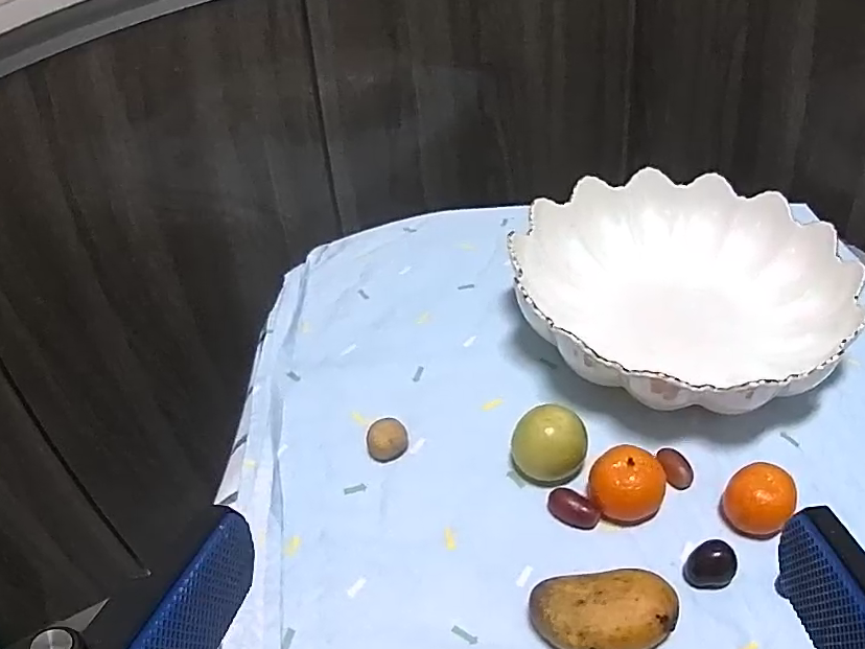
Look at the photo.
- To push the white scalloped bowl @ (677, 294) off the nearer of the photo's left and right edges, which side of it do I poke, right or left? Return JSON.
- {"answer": "left"}
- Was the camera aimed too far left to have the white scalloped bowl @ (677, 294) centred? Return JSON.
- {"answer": "yes"}
